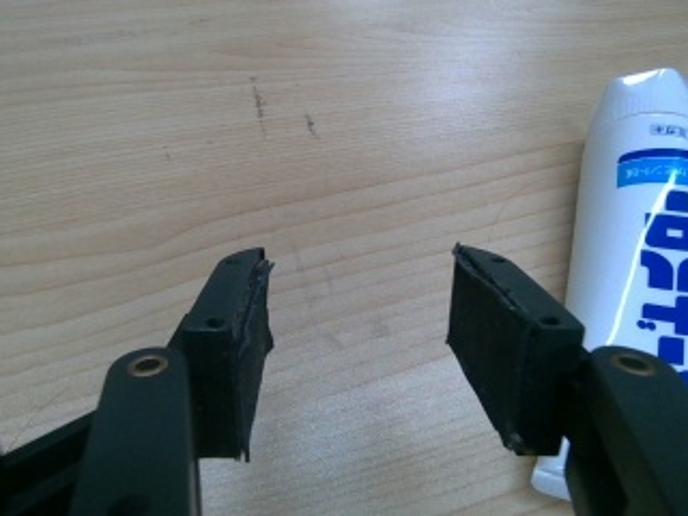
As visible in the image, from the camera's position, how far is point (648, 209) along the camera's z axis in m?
0.154

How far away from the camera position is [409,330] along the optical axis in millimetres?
159

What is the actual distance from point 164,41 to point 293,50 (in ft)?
0.224

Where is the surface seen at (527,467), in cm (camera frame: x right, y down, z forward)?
(5.3, 6.1, 13.8)

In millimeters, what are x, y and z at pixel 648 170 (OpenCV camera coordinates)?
(100, -29, 160)

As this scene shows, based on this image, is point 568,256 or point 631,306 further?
point 568,256

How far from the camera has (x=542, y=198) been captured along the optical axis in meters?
0.195

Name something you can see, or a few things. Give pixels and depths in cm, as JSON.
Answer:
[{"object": "tube", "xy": [663, 248], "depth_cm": 14.8}]

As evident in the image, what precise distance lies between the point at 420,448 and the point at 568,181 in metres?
0.130

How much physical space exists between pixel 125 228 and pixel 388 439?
0.121m

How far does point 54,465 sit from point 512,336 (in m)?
0.071

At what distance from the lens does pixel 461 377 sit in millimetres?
151

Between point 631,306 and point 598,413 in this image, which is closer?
point 598,413

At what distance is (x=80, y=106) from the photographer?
0.681ft

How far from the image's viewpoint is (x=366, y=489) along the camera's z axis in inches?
5.16

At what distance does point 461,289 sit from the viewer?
100 mm

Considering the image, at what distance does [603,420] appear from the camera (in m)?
0.065

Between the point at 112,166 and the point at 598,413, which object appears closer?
the point at 598,413
